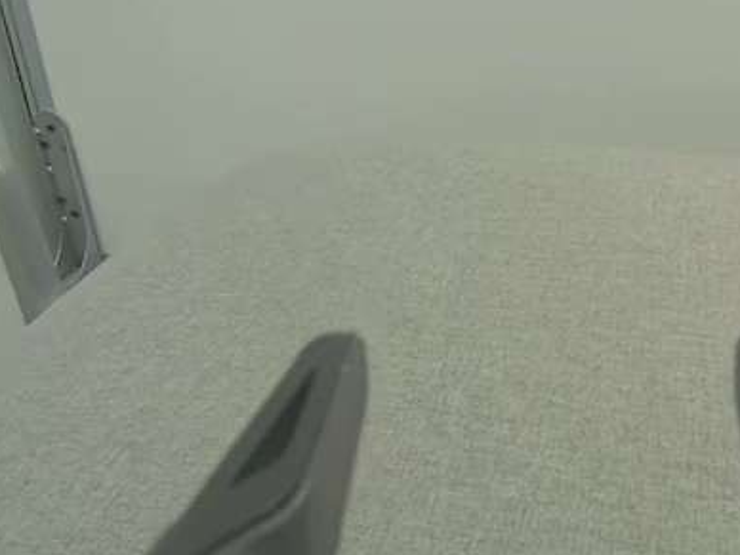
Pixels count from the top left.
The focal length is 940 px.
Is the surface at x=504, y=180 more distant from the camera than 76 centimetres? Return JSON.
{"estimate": false}

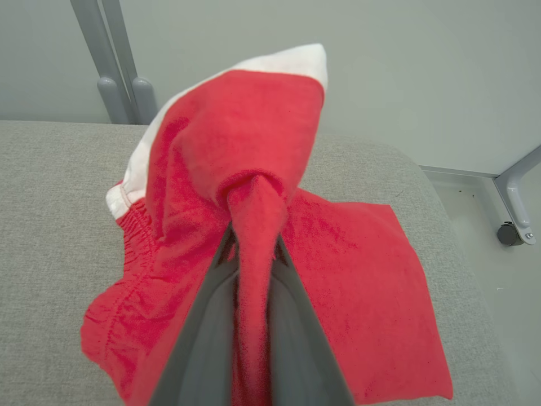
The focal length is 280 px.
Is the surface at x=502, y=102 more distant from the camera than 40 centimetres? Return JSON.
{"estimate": true}

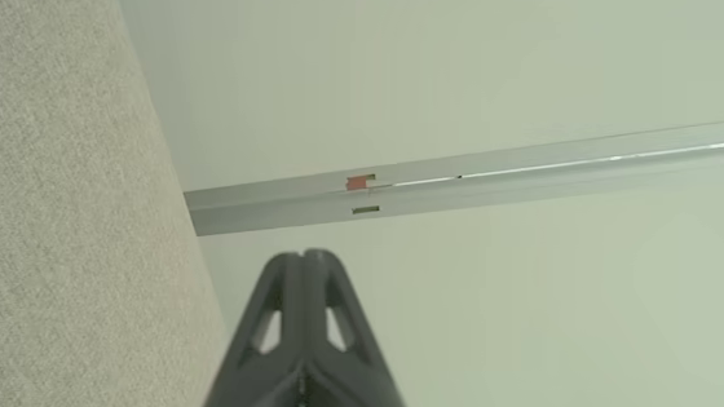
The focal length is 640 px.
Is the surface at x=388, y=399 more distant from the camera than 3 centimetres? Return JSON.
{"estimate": true}

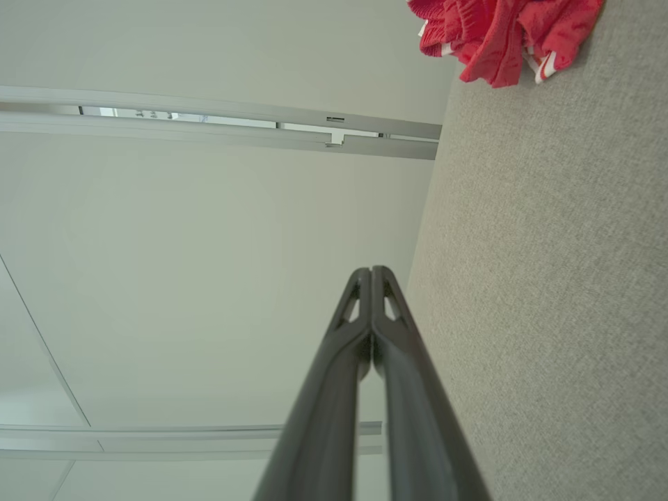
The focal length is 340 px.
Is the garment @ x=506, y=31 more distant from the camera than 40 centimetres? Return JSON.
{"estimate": false}

